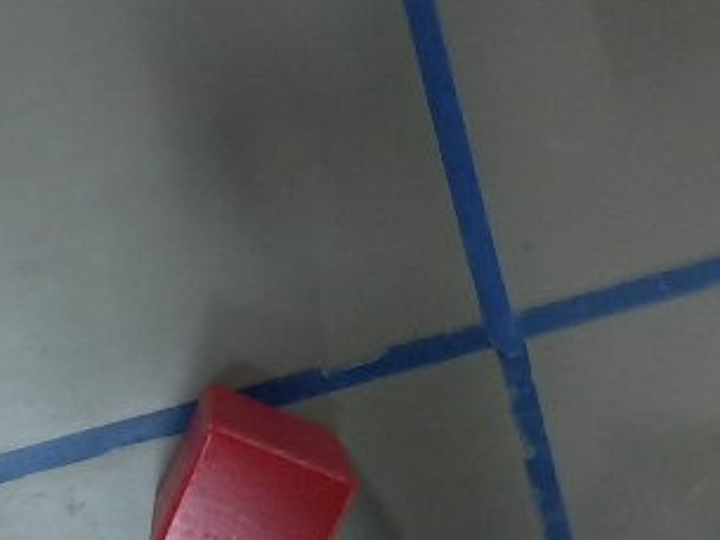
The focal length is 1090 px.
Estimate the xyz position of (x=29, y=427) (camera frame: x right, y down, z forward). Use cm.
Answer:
(-11.1, 5.3, 35.6)

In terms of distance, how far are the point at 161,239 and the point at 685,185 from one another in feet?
0.570

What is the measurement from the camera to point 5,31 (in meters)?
0.336

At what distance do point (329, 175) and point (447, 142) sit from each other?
4.0 cm

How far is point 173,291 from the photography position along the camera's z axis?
1.170 ft

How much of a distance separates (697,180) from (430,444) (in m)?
0.124

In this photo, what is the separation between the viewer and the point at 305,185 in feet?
1.173

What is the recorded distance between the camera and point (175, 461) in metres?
0.348

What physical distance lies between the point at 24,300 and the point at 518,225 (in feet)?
0.541

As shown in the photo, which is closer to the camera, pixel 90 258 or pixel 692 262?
pixel 90 258

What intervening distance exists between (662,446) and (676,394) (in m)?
0.019

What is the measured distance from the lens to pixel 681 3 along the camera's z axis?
36.7 cm

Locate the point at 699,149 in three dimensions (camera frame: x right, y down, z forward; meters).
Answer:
(0.111, -0.039, 0.375)

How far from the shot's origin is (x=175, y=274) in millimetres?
356

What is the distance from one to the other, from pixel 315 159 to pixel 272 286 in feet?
0.145

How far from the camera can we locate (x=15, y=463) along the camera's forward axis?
35.7cm

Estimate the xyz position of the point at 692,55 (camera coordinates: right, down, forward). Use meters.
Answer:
(0.107, -0.069, 0.370)

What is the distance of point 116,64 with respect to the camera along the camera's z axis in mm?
343

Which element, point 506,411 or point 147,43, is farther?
point 506,411

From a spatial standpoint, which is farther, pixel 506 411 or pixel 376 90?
pixel 506 411

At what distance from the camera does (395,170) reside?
36.1 cm
